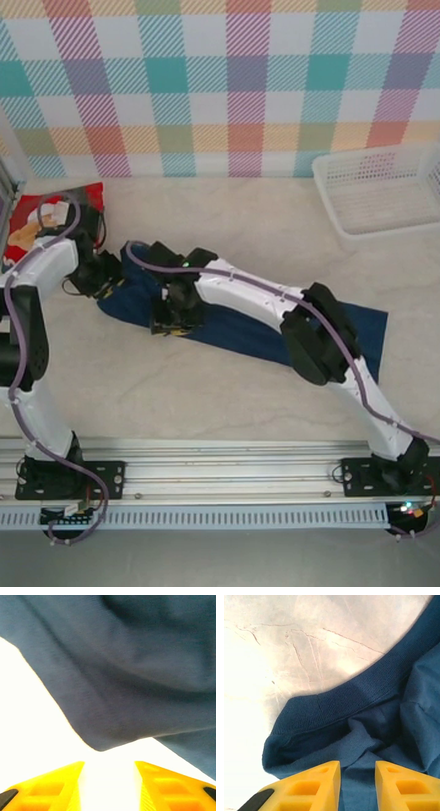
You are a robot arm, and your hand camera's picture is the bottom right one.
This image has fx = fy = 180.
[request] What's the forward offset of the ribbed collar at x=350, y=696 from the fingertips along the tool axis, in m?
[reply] 0.046
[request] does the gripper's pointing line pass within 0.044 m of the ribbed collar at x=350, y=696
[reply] Yes.
